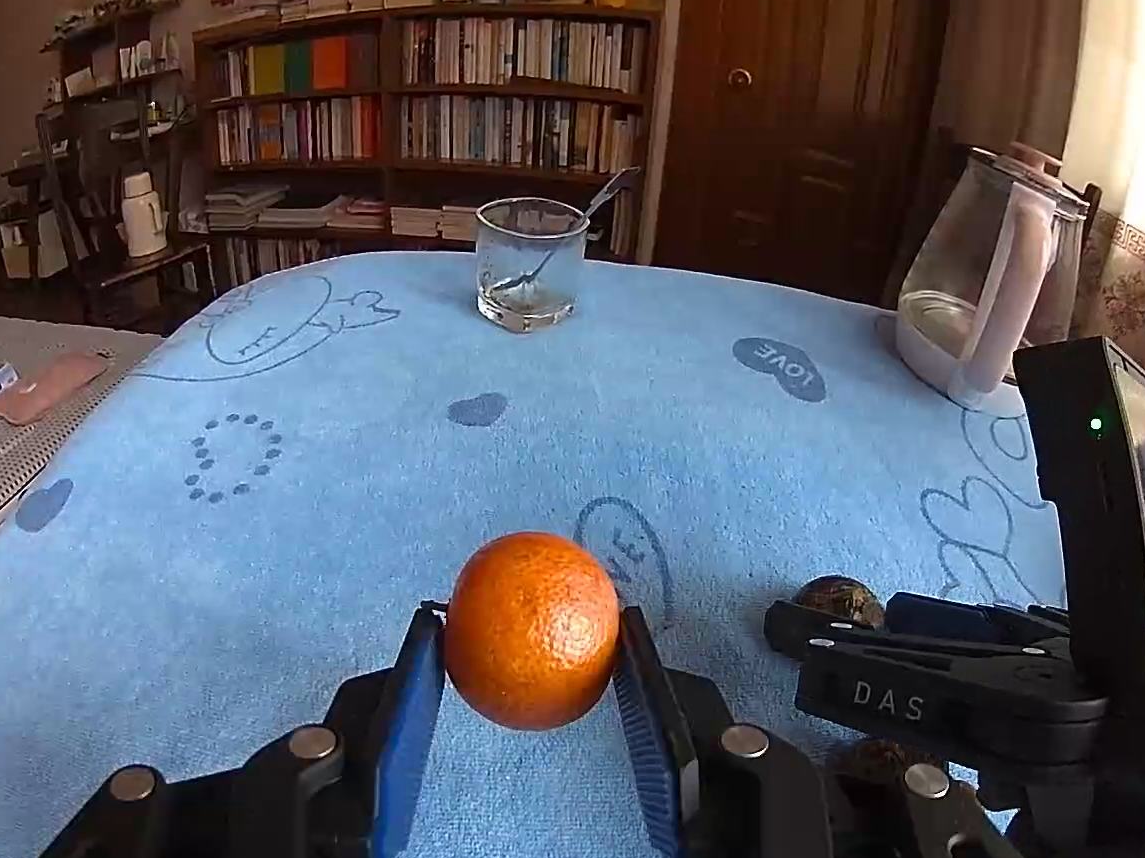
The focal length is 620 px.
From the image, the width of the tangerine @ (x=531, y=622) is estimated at 3.1 centimetres.
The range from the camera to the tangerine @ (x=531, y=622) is 10.3 centimetres.
